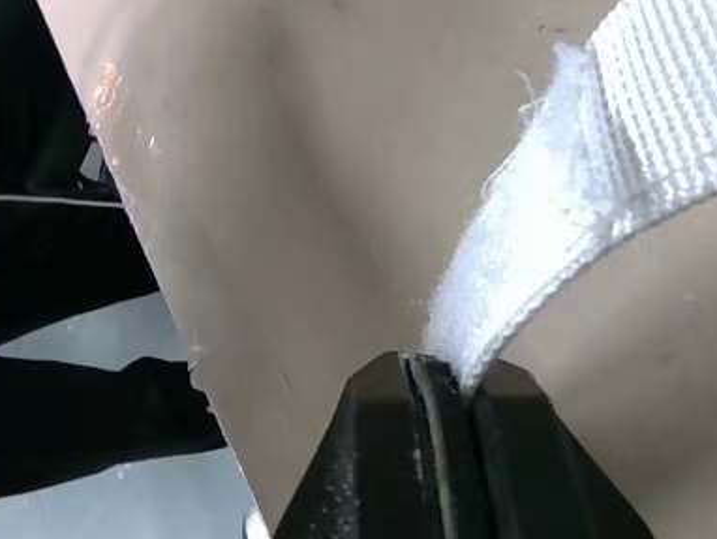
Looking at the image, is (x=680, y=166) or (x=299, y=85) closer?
(x=680, y=166)

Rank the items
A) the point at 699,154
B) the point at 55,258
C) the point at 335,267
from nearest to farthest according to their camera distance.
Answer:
the point at 699,154, the point at 335,267, the point at 55,258

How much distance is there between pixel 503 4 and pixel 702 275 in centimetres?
6.4

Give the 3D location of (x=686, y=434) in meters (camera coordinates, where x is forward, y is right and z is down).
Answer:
(0.109, 0.049, 0.025)

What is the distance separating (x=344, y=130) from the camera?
16.7 centimetres

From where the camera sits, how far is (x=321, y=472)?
6.7 centimetres

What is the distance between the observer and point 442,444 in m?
0.068

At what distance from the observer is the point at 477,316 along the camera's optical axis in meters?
0.079

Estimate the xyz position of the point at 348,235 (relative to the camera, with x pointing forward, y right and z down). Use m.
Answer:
(0.162, -0.003, -0.007)

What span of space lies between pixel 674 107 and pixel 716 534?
71 millimetres

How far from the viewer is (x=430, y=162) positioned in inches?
5.86

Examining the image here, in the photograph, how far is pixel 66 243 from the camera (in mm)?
860

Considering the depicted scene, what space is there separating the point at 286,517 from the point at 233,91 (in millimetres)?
151

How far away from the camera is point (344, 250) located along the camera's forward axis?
163 millimetres

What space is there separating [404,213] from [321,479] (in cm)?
9.2

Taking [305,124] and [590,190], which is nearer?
[590,190]

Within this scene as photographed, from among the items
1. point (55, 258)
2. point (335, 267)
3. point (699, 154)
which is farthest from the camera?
point (55, 258)

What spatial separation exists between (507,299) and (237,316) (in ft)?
0.404

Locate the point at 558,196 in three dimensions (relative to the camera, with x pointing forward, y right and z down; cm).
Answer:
(7.0, 1.9, -0.7)

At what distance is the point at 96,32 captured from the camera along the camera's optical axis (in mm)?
259

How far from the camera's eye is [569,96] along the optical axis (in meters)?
0.071

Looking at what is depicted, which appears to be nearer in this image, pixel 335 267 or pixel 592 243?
pixel 592 243
